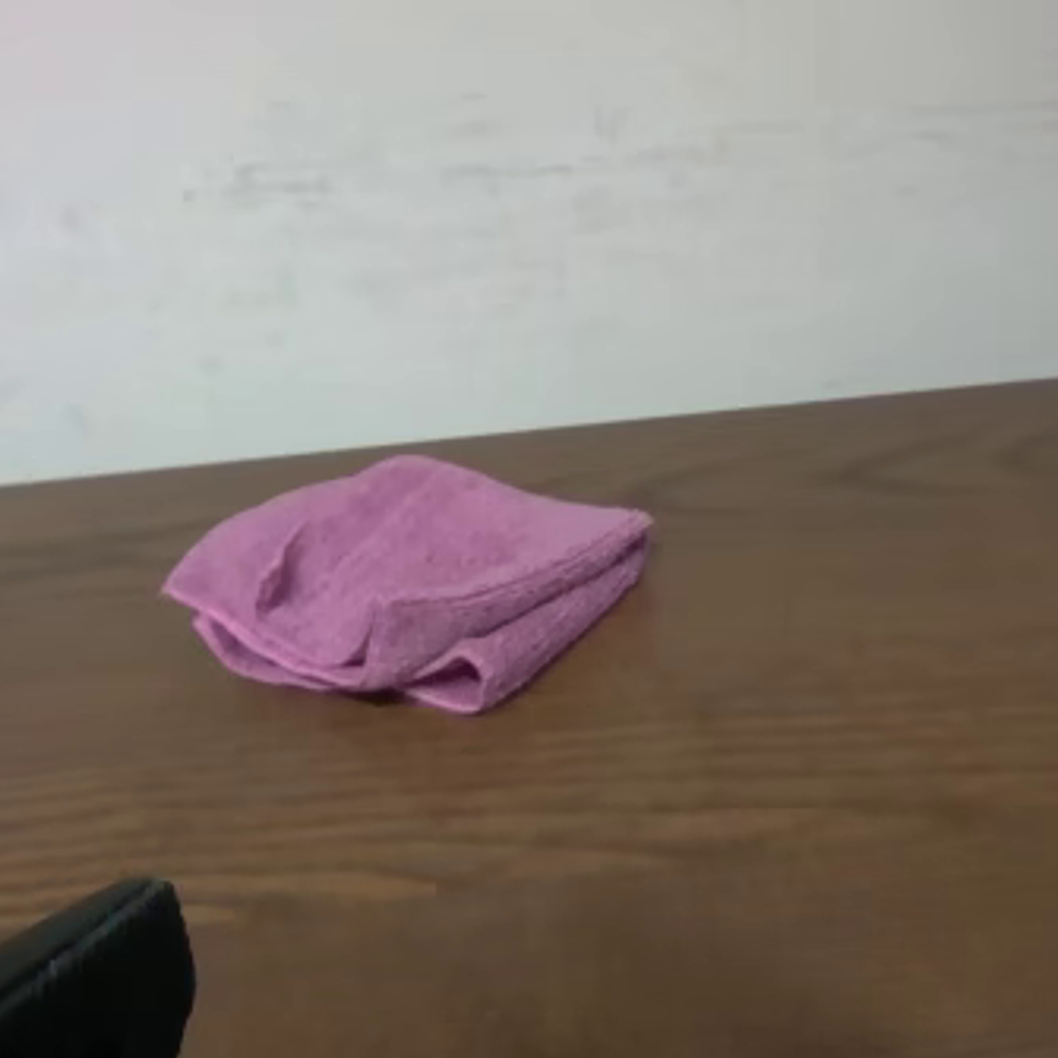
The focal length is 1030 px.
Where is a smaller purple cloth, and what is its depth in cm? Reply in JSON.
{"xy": [443, 604], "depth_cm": 39.0}
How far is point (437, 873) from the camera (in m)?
0.329
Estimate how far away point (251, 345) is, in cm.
61.2
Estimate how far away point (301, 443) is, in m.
0.638
